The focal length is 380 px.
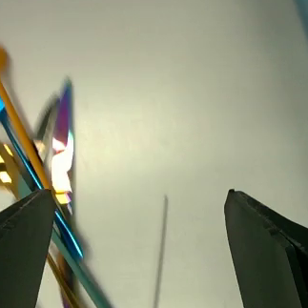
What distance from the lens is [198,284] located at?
307 mm

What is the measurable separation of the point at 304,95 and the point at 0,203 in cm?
28.5

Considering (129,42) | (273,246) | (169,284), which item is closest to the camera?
(273,246)

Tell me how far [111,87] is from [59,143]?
7.0 cm

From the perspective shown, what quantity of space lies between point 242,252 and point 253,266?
0.036 feet

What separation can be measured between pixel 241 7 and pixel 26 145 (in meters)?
0.224

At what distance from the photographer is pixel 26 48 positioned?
35.7 centimetres

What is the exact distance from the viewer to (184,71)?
12.60 inches

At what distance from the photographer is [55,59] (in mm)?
349

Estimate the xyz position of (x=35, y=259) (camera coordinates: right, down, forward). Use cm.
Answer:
(-4.0, 3.5, 12.6)

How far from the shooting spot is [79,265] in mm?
327

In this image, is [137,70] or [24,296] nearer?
[24,296]

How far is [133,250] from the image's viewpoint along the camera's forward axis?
1.051ft

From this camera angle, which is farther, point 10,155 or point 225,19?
point 10,155

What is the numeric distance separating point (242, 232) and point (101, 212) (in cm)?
22.1

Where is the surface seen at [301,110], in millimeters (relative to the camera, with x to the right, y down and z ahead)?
(115, -34, 297)

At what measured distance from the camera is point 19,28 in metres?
0.360

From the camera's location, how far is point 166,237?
1.033 ft

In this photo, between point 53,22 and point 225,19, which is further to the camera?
point 53,22

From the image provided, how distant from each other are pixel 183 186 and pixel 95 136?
0.294 ft

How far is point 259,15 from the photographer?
308 millimetres

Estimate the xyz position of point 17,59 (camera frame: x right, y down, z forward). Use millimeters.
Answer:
(-133, -92, 358)

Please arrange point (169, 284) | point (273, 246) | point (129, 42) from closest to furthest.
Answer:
point (273, 246), point (169, 284), point (129, 42)
